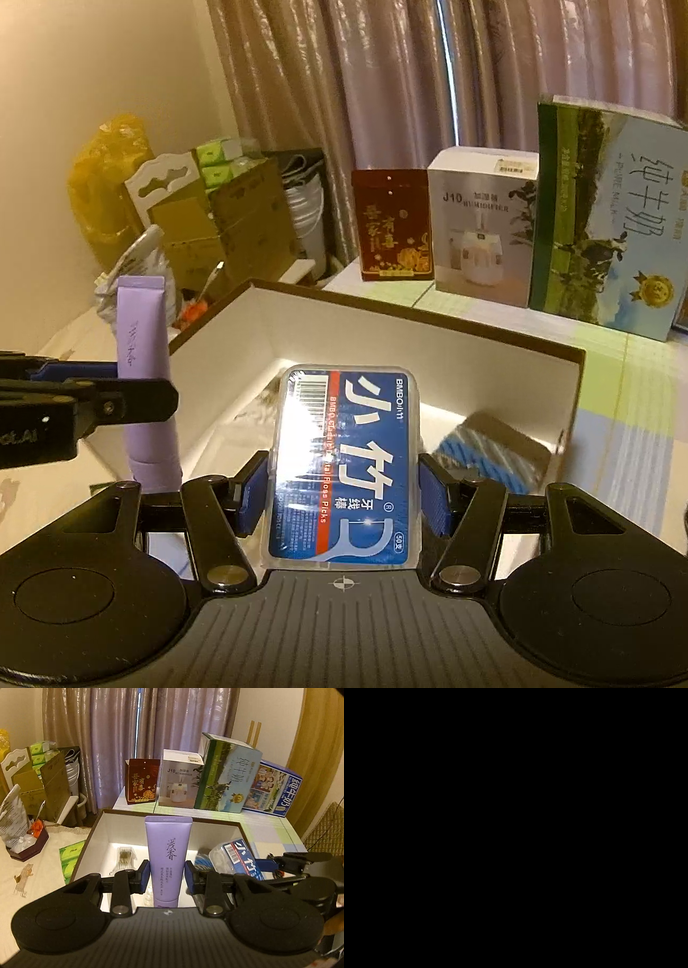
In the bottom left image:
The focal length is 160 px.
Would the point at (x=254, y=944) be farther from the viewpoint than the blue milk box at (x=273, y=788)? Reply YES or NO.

NO

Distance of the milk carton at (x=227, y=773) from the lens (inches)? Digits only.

19.8

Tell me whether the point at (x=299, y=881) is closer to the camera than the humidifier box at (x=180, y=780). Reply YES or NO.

YES

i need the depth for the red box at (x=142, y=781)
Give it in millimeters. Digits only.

526

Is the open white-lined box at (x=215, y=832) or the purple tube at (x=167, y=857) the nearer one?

purple tube

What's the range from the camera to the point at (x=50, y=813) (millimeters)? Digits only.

798

